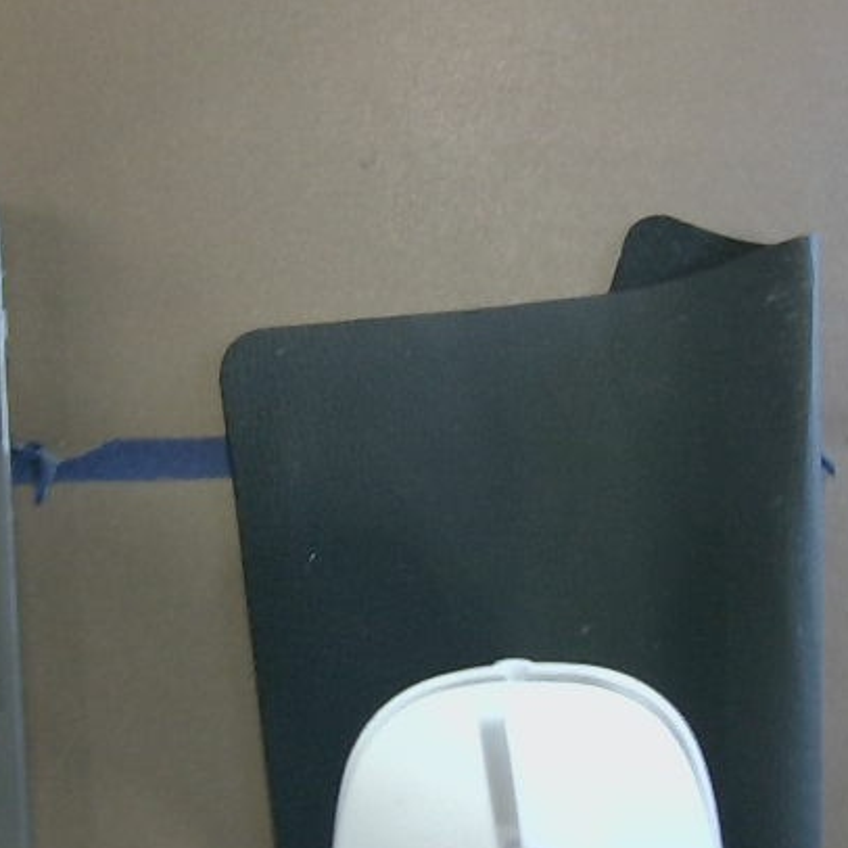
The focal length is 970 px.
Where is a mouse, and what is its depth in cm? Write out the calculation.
Position in the image: (529, 832)
Opposite edges: (335, 819), (717, 819)
Span in the image = 717 − 335 = 382 px
True span ≈ 6.5 cm
Distance from the camera = focal length × true span ÷ span in the image = 970 × 6.5 ÷ 382 = 16.5 cm
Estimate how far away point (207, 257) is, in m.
0.24
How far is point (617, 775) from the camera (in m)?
0.16
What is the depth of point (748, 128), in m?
0.27
